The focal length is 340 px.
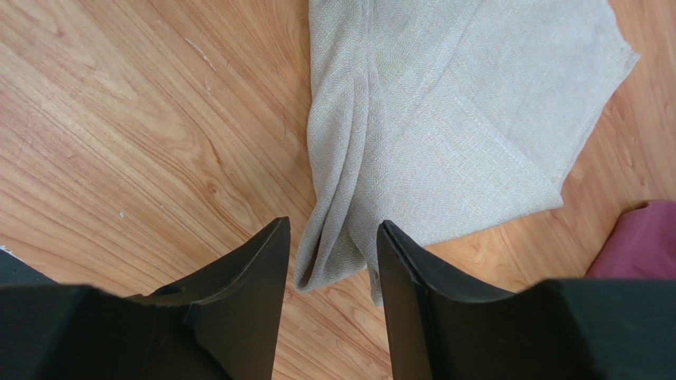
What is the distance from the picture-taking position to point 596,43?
288 mm

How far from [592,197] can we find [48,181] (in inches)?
15.89

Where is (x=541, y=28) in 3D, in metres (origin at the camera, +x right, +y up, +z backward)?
(0.159, 0.123, -0.257)

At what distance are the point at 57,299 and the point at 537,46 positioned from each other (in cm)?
31.4

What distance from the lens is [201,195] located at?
17.0 cm

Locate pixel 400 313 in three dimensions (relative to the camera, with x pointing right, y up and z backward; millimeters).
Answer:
(19, -36, -98)

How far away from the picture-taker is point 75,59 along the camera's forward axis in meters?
0.14

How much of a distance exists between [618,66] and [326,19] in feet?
0.96

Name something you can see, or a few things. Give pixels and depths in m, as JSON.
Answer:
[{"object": "napkin", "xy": [444, 118], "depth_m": 0.223}]

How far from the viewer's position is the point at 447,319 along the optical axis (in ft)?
0.18

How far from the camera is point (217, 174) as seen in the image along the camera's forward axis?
17.2 centimetres

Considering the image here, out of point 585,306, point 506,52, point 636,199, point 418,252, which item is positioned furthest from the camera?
point 636,199

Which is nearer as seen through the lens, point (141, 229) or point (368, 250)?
point (141, 229)

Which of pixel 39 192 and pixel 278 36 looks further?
pixel 278 36

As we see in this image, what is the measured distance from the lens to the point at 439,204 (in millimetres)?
226

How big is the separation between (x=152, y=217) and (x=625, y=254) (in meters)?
0.41

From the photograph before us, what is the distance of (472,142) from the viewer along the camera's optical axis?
0.23 metres

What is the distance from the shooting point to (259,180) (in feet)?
0.60
